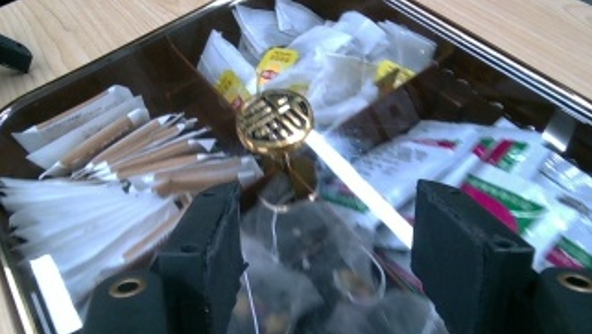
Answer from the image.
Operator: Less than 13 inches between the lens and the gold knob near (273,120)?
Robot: Yes
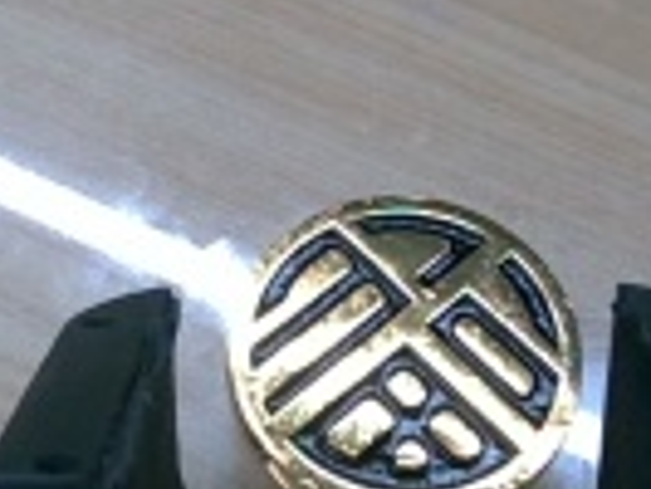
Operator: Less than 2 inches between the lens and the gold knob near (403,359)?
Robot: No
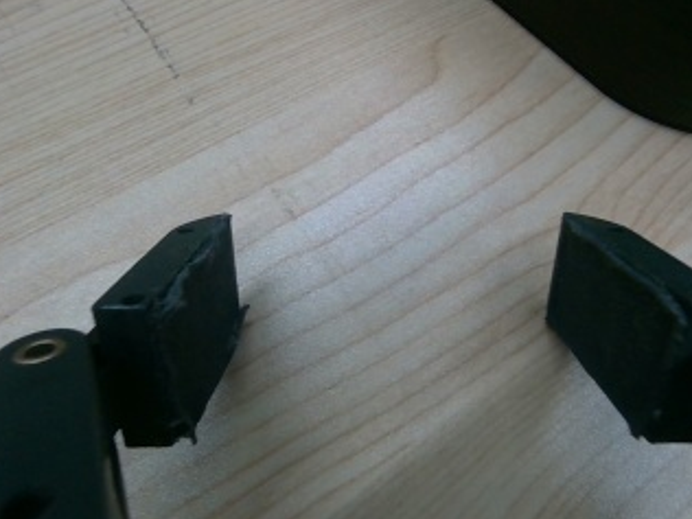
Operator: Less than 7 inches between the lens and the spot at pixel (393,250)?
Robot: Yes
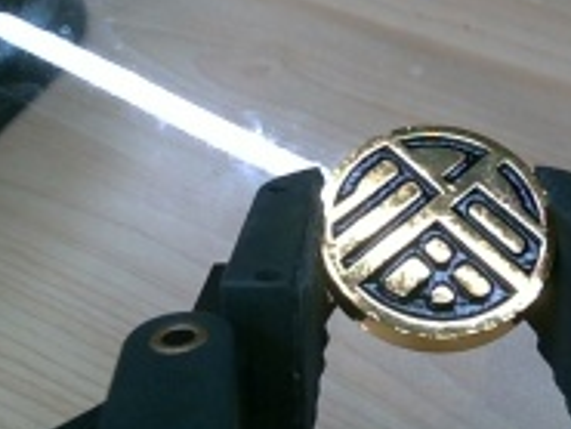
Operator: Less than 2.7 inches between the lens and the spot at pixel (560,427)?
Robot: No
